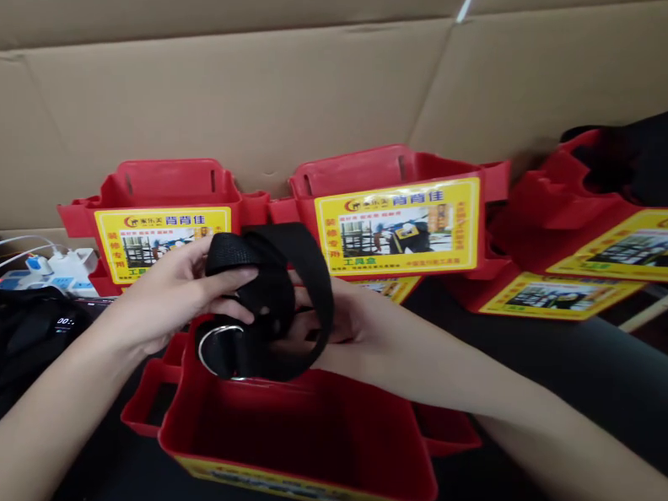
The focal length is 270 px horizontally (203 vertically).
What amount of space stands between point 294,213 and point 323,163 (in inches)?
4.86

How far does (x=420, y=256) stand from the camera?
30.2 cm

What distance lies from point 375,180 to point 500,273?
8.66 inches

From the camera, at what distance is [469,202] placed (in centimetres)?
28.8

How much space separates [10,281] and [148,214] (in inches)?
14.79

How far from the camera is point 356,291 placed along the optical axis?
172 millimetres

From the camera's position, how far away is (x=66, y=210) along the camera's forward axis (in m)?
0.173

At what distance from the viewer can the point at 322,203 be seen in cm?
26.7

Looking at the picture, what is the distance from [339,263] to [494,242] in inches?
9.86

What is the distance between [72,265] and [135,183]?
0.645ft

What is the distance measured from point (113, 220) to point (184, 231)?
0.221 feet

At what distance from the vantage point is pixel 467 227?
29.7cm

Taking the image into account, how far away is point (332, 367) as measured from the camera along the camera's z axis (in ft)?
0.504

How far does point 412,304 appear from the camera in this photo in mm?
548

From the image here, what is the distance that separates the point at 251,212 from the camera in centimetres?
27.6

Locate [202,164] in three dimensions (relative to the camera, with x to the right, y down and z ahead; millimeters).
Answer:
(-147, -139, 291)

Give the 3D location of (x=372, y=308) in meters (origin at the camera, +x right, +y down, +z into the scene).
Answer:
(0.017, 0.039, 0.163)

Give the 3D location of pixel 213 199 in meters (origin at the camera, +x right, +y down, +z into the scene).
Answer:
(-0.144, -0.088, 0.320)
